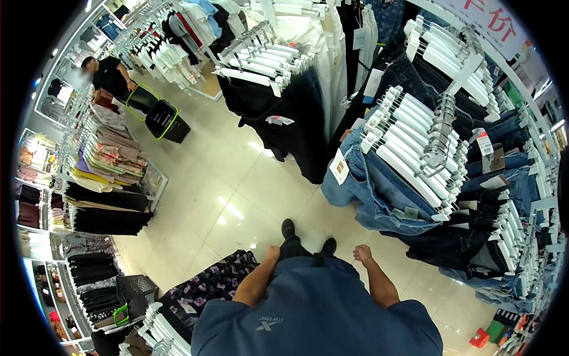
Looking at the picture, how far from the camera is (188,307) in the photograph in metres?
0.47

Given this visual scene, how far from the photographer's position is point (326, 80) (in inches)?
22.31

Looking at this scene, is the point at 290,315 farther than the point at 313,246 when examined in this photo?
No

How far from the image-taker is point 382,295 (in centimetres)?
41.2

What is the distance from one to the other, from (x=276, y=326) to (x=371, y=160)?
40.7 centimetres

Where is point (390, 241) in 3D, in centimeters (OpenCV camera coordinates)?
(83.0, 43.4, 136.2)

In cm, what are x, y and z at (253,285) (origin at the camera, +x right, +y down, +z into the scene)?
(-11.6, 27.0, 46.7)

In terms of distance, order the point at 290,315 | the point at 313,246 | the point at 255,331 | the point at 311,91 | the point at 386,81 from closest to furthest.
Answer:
1. the point at 255,331
2. the point at 290,315
3. the point at 386,81
4. the point at 311,91
5. the point at 313,246

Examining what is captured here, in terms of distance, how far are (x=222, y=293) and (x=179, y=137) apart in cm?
201.6

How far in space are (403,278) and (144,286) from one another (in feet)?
9.27

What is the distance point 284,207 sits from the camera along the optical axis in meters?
1.59

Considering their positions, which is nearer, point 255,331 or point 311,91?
point 255,331

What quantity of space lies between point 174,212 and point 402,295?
8.770ft

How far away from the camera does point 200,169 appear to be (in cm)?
184.5

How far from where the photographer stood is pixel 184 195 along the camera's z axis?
1.80 m

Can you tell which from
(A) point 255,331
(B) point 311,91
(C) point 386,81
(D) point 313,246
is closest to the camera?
(A) point 255,331

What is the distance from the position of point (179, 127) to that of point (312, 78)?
7.063 ft

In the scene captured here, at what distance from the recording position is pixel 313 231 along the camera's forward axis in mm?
1477

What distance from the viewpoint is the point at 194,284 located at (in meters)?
0.62

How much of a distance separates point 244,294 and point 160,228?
200.3 centimetres

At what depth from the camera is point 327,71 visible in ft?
1.71

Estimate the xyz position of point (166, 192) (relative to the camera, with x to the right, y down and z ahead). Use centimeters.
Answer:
(-159.3, 1.8, 187.0)
